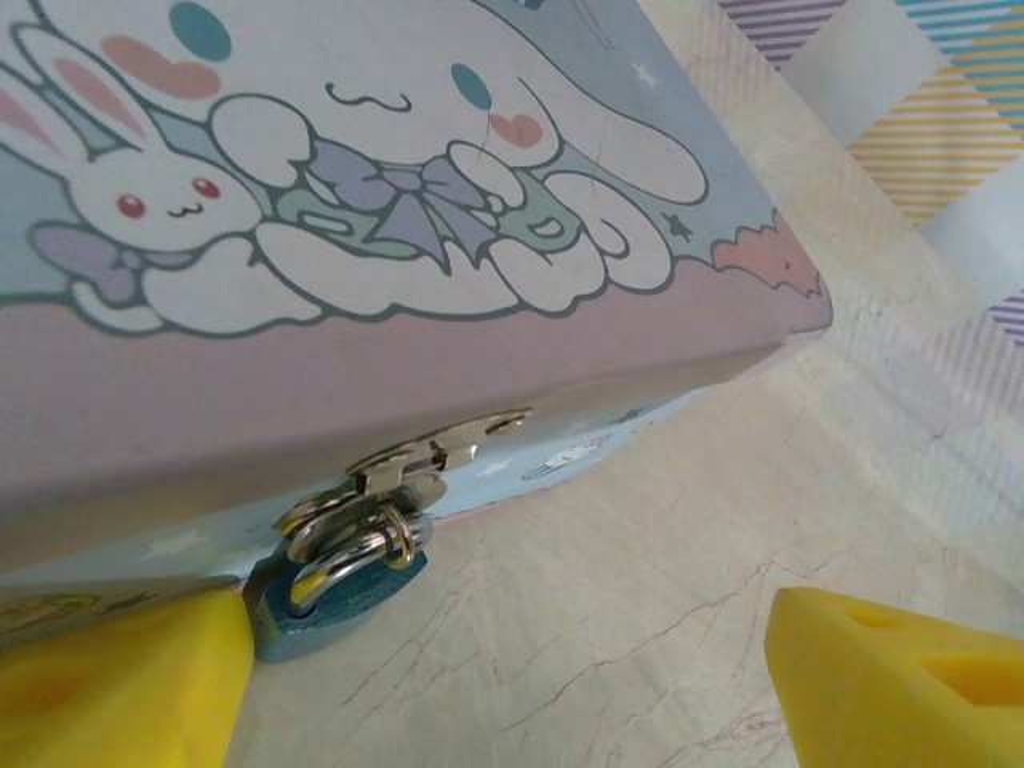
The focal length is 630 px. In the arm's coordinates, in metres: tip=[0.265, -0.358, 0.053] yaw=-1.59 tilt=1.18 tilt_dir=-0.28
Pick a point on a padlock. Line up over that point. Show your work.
Padlock: at (344, 575)
Where the gripper would land: (411, 672)
Offset right in the picture ≈ -0.026 m
Offset up in the picture ≈ 0.002 m
Picture right, in the arm's axes = (cos(yaw), sin(yaw)) = (cos(-1.59), sin(-1.59)) = (-0.019, -1.000)
Picture up, in the arm's axes = (-sin(yaw), cos(yaw)) = (1.000, -0.019)
Move = offset right · picture right + offset up · picture up = -0.026 · (-0.019, -1.000) + 0.002 · (1.000, -0.019) = (0.002, 0.026) m
New position = tip + move = (0.265, -0.358) + (0.002, 0.026) = (0.267, -0.332) m
Distance to move = √(0.002² + 0.026²) = 0.026 m
Lined up already (within 0.02 m)? 0.026 ≥ 0.02, so no
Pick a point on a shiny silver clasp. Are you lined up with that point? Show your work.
Shiny silver clasp: at (432, 456)
Where the gripper would land: (411, 672)
Offset right in the picture ≈ -0.025 m (measured in the arm's xy plane; from this camera angle, the point appears right of the landing spot)
Offset up in the picture ≈ 0.008 m
Picture right, in the arm's axes = (cos(yaw), sin(yaw)) = (cos(-1.59), sin(-1.59)) = (-0.019, -1.000)
Picture up, in the arm's axes = (-sin(yaw), cos(yaw)) = (1.000, -0.019)
Move = offset right · picture right + offset up · picture up = -0.025 · (-0.019, -1.000) + 0.008 · (1.000, -0.019) = (0.008, 0.025) m
New position = tip + move = (0.265, -0.358) + (0.008, 0.025) = (0.273, -0.333) m
Distance to move = √(0.008² + 0.025²) = 0.026 m
Lined up (within 0.02 m)? 0.026 ≥ 0.02, so no
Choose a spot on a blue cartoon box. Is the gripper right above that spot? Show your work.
Blue cartoon box: at (480, 240)
Where the gripper would land: (411, 672)
Offset right in the picture ≈ -0.028 m (measured in the arm's xy plane; from this camera angle, the point appears right of the landing spot)
Offset up in the picture ≈ 0.025 m
Picture right, in the arm's axes = (cos(yaw), sin(yaw)) = (cos(-1.59), sin(-1.59)) = (-0.019, -1.000)
Picture up, in the arm's axes = (-sin(yaw), cos(yaw)) = (1.000, -0.019)
Move = offset right · picture right + offset up · picture up = -0.028 · (-0.019, -1.000) + 0.025 · (1.000, -0.019) = (0.026, 0.028) m
New position = tip + move = (0.265, -0.358) + (0.026, 0.028) = (0.291, -0.330) m
Distance to move = √(0.026² + 0.028²) = 0.038 m
Lined up (within 0.02 m)? 0.038 ≥ 0.02, so no
